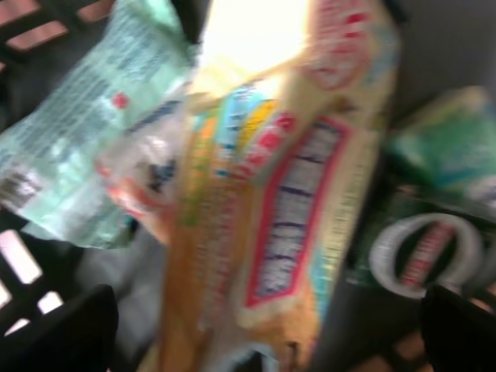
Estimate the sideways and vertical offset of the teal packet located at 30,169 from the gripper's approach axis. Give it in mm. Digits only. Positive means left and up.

(92, 20)

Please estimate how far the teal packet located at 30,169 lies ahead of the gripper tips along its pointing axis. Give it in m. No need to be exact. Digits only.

0.05

